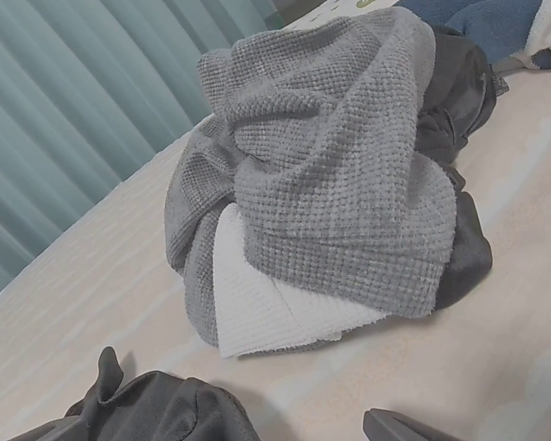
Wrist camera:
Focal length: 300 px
Query: How much distance separates the camera from point <151, 145>, in centimeters?
Result: 123.0 cm
Query: Report the depth value at point <268, 55>. Measure in centimeters.
Result: 18.0 cm
Query: Can you tell how far point <54, 173> is from the camera, in centimeters?
Result: 107.9 cm
Query: distance from camera to point <496, 262>, in centimeters?
Result: 14.0 cm
Query: Report the depth value at point <371, 153>. Measure in centimeters.
Result: 11.8 cm
Query: I need the actual distance from point <468, 248> to point <54, 173>, not the on-screen one. Measure in centimeters.
Result: 140.4 cm
Query: What distance separates point <468, 248> from the camera, in centimeters?
Result: 13.1 cm
Query: What is the depth value of point <304, 113>, in centimeters?
Result: 14.7 cm
